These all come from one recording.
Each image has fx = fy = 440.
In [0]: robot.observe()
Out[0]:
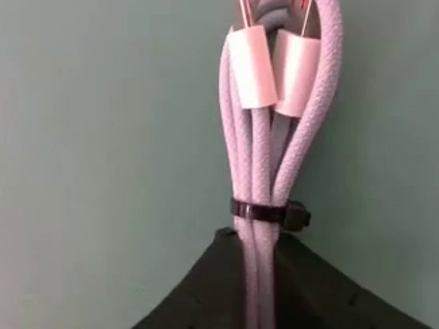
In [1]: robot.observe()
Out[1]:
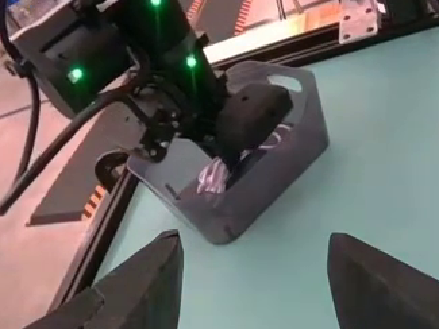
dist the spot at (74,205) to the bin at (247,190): 79.5 in
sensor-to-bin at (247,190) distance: 16.9 in
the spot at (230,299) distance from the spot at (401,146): 8.7 in
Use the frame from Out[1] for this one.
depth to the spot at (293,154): 17.7 in
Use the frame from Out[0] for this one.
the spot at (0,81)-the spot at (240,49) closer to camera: The spot at (240,49)
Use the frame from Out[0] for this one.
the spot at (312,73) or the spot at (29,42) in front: The spot at (312,73)
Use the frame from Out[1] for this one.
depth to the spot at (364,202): 15.7 in
